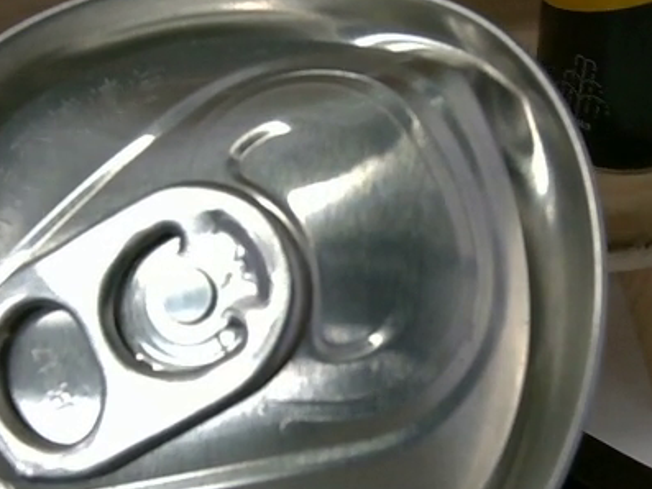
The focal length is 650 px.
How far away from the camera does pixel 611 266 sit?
0.650ft

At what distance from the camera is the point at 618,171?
0.206 metres

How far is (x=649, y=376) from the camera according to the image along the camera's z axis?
1.241ft

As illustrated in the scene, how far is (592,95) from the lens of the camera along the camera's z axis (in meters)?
0.183

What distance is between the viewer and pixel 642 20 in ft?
0.514

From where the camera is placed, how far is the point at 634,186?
20.5 centimetres

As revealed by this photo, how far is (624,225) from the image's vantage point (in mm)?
199

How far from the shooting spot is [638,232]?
0.646 ft
